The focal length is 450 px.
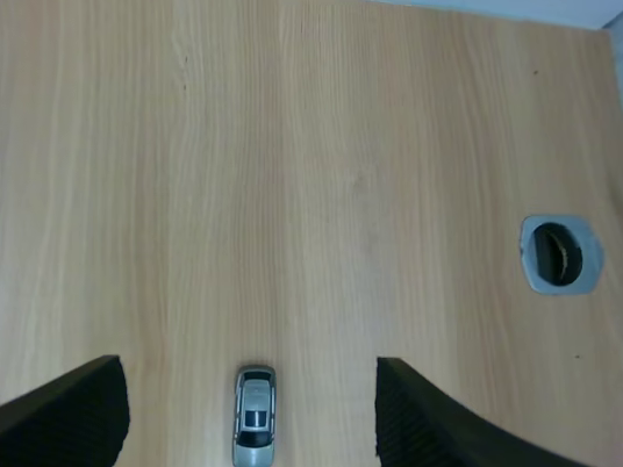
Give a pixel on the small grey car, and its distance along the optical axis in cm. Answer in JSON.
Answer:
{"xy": [255, 418], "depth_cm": 28.2}

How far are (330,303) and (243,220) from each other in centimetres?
8.9

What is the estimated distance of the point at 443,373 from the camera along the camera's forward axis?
34.3 centimetres

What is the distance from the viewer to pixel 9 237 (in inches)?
11.38

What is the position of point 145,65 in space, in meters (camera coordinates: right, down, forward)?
(-0.123, -0.125, 0.335)

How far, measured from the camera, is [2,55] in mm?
311

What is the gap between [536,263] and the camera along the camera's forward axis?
38.1 centimetres

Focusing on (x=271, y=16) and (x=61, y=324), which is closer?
(x=61, y=324)

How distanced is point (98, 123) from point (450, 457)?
1.061 feet

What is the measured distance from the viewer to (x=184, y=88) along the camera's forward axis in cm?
33.8

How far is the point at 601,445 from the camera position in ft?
1.196

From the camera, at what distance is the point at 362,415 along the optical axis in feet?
1.056

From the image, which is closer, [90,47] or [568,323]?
[90,47]

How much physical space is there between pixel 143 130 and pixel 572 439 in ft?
1.353

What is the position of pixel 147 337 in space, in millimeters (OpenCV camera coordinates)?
(-110, 70, 297)

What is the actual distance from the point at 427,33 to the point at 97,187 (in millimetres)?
303

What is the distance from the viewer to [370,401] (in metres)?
0.325

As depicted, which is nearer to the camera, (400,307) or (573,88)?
(400,307)
